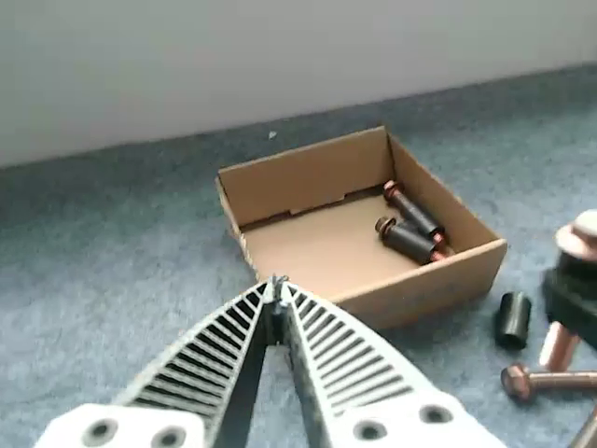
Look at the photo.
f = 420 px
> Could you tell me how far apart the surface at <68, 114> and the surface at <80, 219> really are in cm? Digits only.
13.1
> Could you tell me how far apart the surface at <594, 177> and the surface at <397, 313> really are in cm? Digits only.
24.2
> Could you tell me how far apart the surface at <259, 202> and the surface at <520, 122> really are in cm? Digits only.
29.5
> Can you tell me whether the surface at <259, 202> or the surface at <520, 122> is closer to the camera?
surface at <259, 202>
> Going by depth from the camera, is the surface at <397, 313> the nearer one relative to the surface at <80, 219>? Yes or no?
yes
